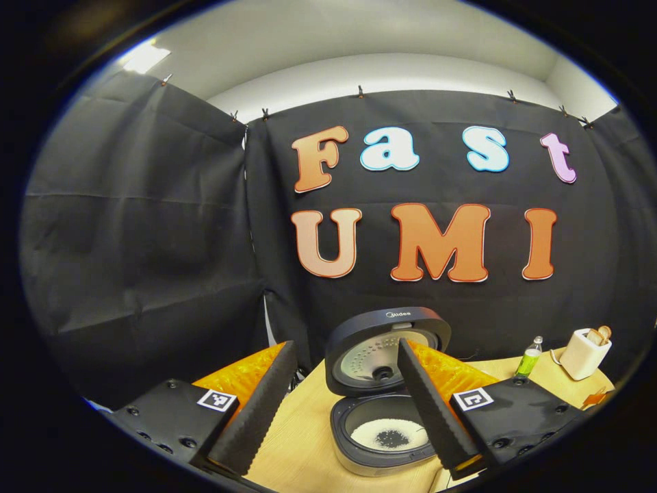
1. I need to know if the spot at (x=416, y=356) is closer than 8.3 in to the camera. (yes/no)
yes
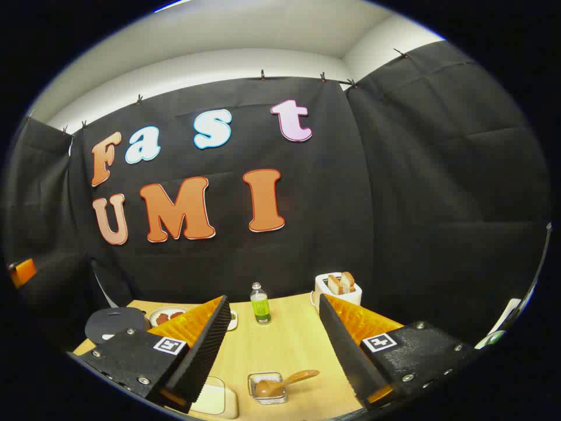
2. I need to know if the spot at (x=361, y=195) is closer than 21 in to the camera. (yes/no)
no
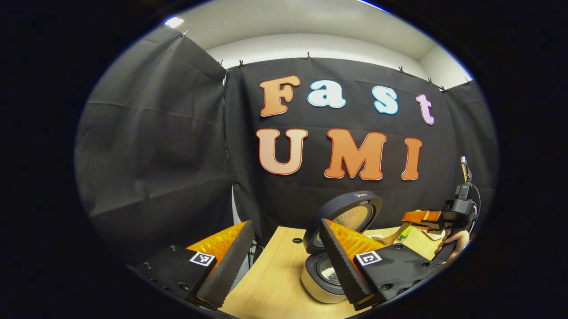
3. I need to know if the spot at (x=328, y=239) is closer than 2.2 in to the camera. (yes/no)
no
